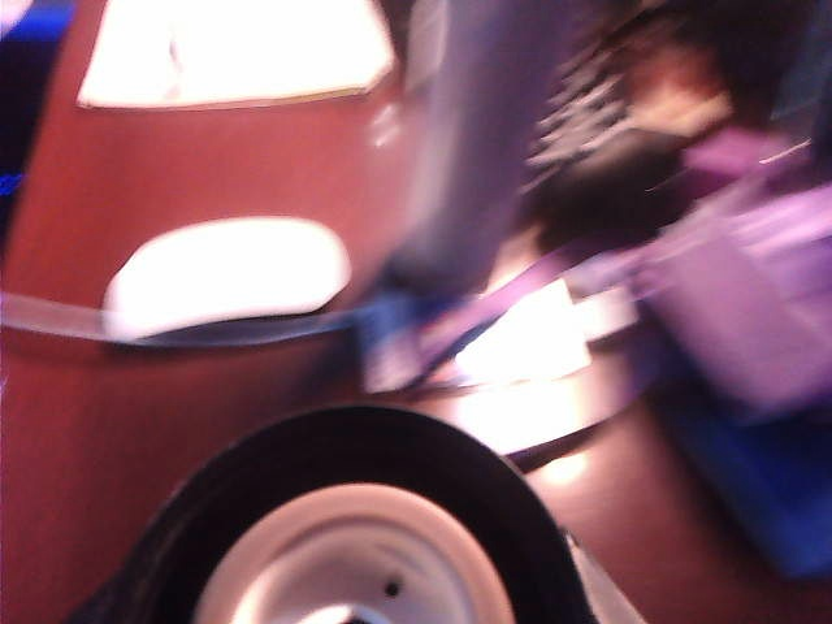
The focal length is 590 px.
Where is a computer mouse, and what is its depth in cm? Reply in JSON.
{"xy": [243, 267], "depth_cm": 31.7}
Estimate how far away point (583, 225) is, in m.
0.361
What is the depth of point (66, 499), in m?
0.242
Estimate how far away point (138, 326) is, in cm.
29.0
